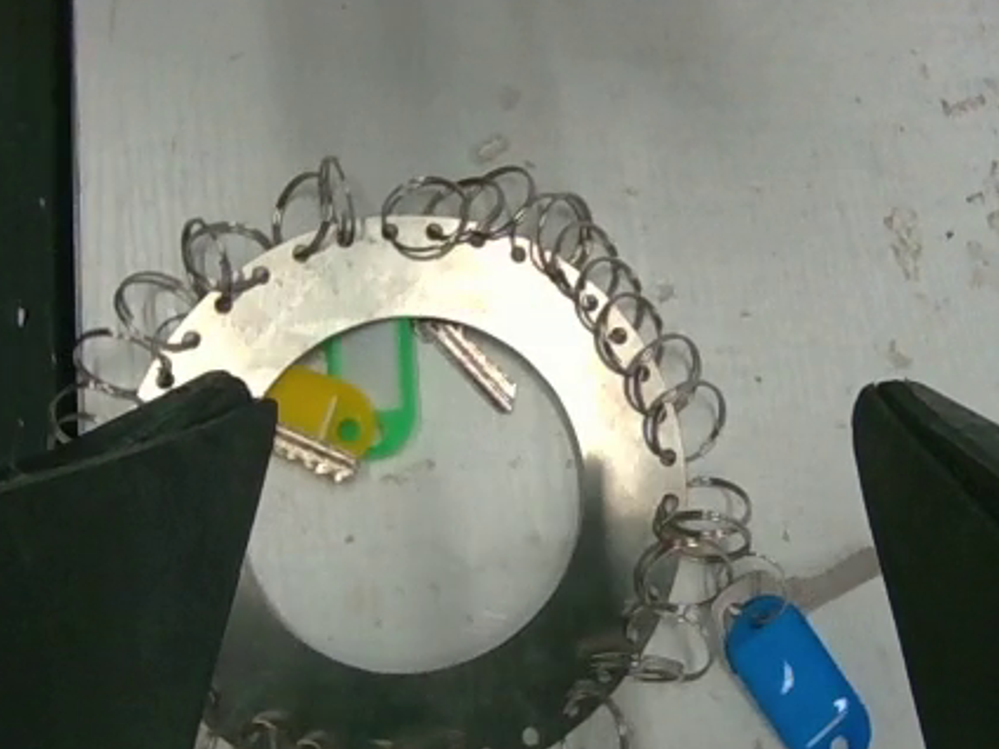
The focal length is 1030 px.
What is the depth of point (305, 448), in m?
0.252
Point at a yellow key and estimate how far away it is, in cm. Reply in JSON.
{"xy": [316, 403], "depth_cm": 25.5}
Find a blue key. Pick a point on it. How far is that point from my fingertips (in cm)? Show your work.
Where the fingertips would meet: at (558, 395), depth ≈ 14.9 cm
Blue key: at (795, 681), depth ≈ 25.2 cm
Ahead = object depth − fingertip depth = 25.2 − 14.9 = 10.3 cm
Right of the fingertips ≈ 5.6 cm
Down from the fingertips ≈ 8.4 cm
Distance = √(ahead² + right² + down²) = √(10.3² + 5.6² + 8.4²) = 14.4 cm
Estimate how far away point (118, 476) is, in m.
0.103
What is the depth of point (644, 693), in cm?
25.3
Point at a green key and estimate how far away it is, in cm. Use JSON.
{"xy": [408, 415], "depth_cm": 26.0}
